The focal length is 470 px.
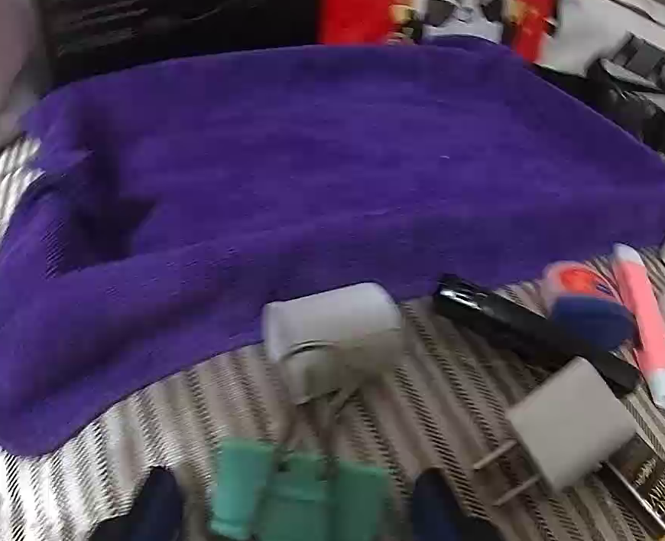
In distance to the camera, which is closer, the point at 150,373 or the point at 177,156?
the point at 150,373

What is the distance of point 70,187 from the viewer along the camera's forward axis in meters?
0.151

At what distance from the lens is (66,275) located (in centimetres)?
11.6

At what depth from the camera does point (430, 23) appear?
34.3 centimetres

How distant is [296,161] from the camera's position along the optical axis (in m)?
0.235

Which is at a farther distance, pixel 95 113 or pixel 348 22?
pixel 348 22

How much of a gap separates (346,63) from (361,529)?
29.7 centimetres

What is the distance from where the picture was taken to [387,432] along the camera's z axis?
0.130m

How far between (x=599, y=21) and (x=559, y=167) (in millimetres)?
250

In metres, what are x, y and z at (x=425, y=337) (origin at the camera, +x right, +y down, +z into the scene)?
(0.032, 0.022, 0.160)

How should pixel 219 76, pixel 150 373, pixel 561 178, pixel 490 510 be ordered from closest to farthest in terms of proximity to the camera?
pixel 490 510 < pixel 150 373 < pixel 561 178 < pixel 219 76

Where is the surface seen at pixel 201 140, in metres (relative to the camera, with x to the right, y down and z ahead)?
(-0.071, -0.075, 0.250)

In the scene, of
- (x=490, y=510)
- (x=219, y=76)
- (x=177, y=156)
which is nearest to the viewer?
(x=490, y=510)

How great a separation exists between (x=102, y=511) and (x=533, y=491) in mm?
124

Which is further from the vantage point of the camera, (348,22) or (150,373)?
(348,22)

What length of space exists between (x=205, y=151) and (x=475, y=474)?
20.1 cm

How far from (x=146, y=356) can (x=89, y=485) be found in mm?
42

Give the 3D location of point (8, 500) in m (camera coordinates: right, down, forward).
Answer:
(-0.095, 0.063, 0.100)

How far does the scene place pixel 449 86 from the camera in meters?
0.334

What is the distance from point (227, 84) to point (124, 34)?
0.089 m

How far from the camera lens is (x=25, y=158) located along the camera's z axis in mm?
253

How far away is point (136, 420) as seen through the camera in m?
0.126

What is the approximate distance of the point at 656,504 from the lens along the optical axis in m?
0.105
